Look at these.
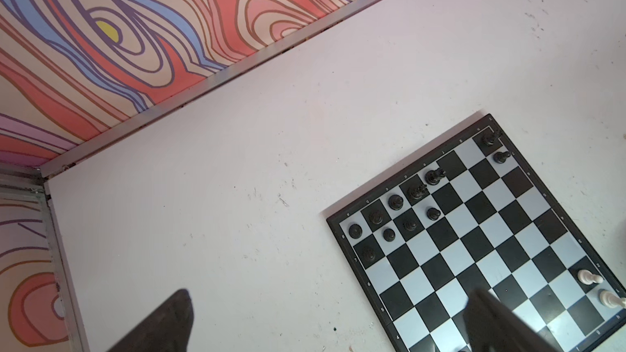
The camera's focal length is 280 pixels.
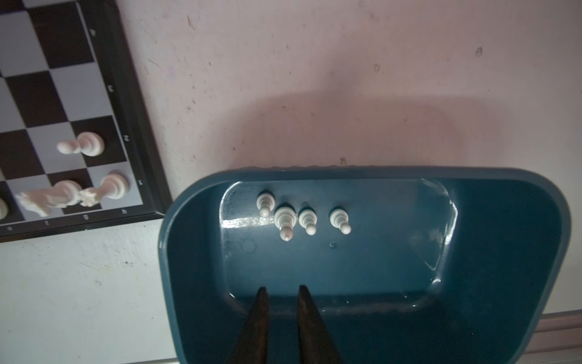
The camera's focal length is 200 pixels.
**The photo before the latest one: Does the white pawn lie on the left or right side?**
right

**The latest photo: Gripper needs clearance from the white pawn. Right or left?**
right

